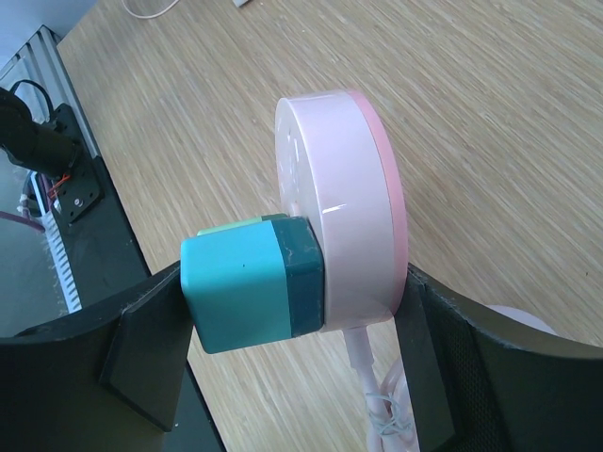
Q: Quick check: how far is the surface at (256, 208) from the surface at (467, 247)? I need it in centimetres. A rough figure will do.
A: 21
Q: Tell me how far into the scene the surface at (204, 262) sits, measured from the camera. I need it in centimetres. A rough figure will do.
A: 11
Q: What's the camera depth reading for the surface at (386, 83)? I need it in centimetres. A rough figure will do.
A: 36
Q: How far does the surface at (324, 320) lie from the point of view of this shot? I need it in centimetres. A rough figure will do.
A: 12
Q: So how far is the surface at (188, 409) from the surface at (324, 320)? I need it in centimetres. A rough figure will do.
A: 32
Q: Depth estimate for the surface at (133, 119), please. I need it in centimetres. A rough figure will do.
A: 51
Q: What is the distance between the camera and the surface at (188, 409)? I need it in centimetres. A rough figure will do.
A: 37
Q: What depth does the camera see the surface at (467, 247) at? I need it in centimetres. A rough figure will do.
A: 30
